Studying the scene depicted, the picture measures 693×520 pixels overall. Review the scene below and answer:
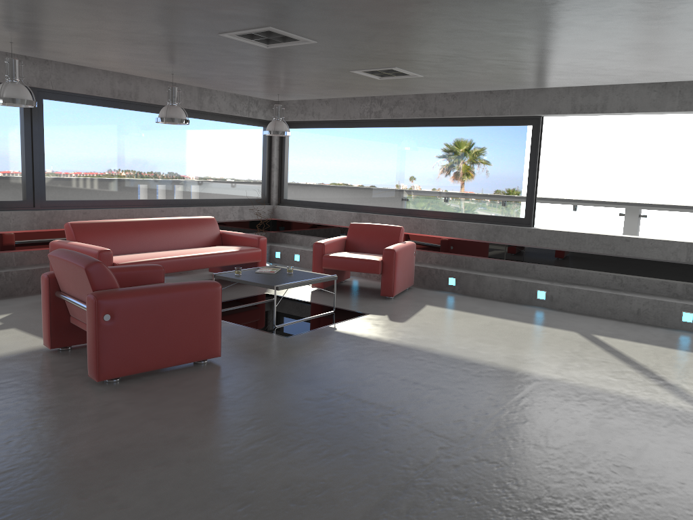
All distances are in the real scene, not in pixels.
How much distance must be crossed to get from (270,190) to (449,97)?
3.77 metres

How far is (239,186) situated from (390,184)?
2642 millimetres

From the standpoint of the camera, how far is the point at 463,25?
4192 mm

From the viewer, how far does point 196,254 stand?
7.42m

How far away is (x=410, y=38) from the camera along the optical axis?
4.67m

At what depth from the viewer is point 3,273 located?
271 inches

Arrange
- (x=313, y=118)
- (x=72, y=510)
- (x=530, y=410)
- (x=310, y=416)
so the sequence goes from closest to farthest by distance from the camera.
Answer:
(x=72, y=510) < (x=310, y=416) < (x=530, y=410) < (x=313, y=118)

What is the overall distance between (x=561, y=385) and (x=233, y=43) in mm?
3916

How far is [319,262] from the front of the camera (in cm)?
803

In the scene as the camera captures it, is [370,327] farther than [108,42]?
Yes

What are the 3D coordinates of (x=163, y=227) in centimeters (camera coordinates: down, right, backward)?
(-43, -244, -799)

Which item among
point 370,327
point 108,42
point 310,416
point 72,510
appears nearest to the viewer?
point 72,510

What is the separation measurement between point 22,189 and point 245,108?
12.7 feet

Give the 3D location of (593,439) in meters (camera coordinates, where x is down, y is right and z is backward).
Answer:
(1.12, 1.55, -3.77)

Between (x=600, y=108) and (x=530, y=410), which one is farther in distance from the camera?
(x=600, y=108)

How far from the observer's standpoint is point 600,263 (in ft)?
25.0

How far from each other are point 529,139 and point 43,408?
6.73 meters

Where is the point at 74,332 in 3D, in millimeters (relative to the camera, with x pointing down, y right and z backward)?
(616, -2299, -5079)

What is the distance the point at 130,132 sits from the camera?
8.52m

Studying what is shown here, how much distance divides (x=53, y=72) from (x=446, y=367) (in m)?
5.97

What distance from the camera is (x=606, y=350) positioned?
5808 mm

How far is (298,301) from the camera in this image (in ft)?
24.3
